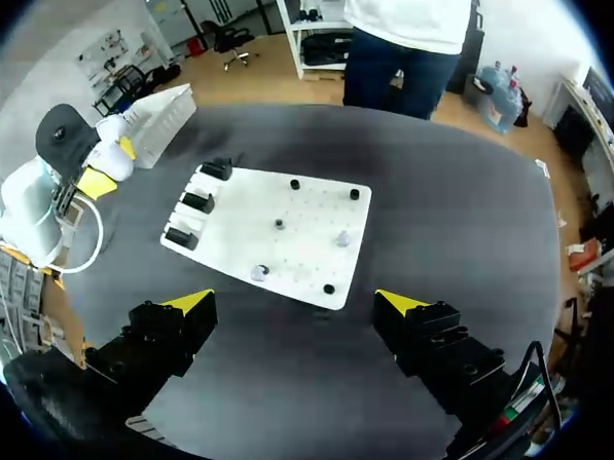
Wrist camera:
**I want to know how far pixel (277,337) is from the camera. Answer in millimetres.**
227 millimetres

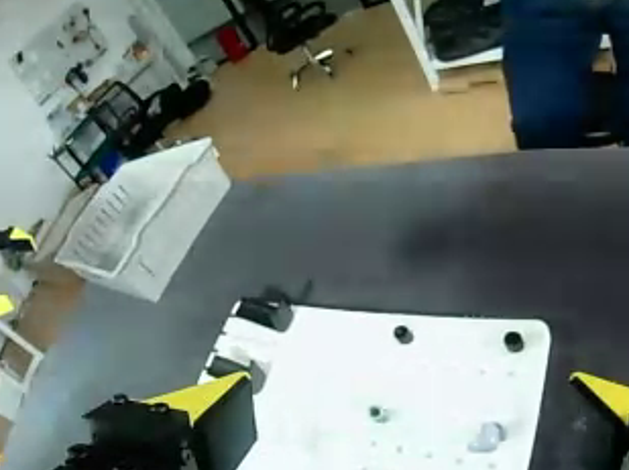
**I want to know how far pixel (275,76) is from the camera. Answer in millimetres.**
3579 millimetres

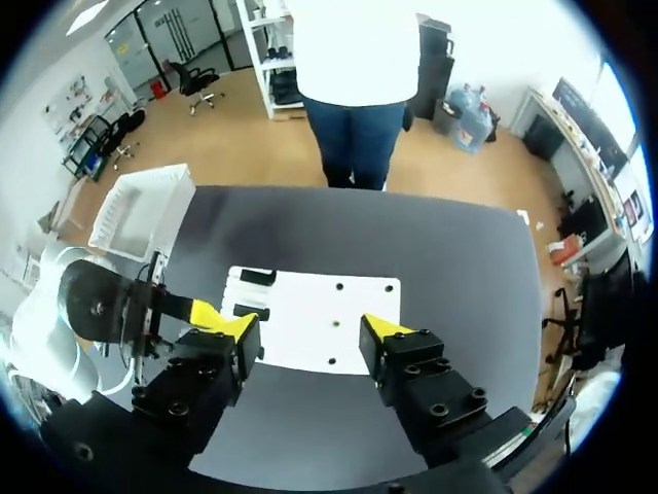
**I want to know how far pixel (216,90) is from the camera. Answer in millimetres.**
2415 millimetres

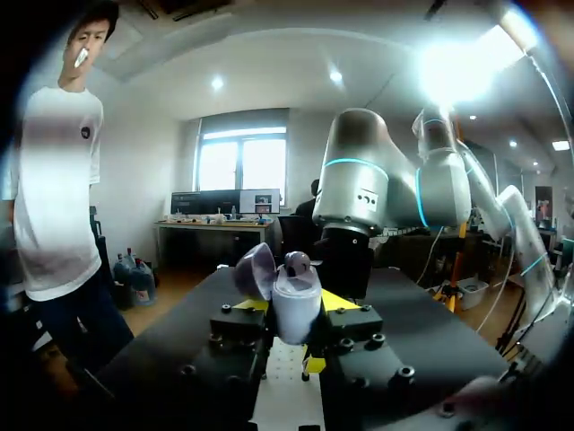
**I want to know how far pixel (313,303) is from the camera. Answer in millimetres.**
83 millimetres

